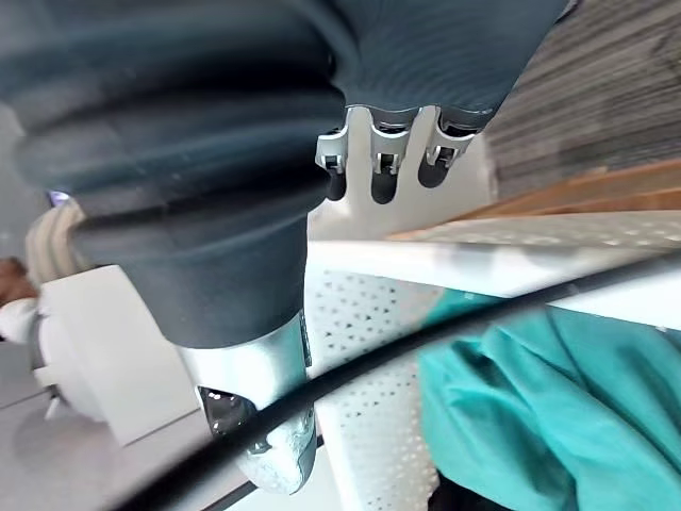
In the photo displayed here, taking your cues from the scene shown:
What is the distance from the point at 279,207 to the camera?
0.052m

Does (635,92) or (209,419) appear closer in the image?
(209,419)

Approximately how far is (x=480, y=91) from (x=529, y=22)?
18 mm

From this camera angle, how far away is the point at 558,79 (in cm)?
55.1

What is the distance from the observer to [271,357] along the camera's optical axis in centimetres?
7.4

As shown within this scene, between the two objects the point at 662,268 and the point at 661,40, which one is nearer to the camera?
the point at 662,268

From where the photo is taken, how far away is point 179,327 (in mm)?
64

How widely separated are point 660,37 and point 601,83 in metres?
0.086

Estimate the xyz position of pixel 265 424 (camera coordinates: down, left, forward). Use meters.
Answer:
(0.036, 0.015, 0.073)

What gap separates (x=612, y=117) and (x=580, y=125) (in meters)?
0.047

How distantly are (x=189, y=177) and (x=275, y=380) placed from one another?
0.167 feet

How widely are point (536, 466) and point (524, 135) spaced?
2.161 feet

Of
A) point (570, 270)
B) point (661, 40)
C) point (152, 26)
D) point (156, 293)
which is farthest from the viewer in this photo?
point (661, 40)

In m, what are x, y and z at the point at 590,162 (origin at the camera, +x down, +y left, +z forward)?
(-0.181, -0.443, 0.549)

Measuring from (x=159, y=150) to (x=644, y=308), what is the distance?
0.107 m

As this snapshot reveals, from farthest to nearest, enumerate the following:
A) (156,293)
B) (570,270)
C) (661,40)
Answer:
(661,40)
(570,270)
(156,293)

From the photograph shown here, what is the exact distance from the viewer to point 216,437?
0.229 ft

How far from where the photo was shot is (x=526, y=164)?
0.652 m

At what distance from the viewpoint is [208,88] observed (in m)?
0.040

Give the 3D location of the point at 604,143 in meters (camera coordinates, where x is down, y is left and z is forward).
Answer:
(-0.205, -0.449, 0.523)

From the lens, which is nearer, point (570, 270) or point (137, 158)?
point (137, 158)

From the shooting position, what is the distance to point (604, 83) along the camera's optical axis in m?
0.496

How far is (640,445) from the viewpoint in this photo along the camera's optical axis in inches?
4.89
